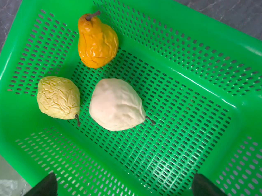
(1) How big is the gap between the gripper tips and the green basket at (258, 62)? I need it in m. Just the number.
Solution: 0.15
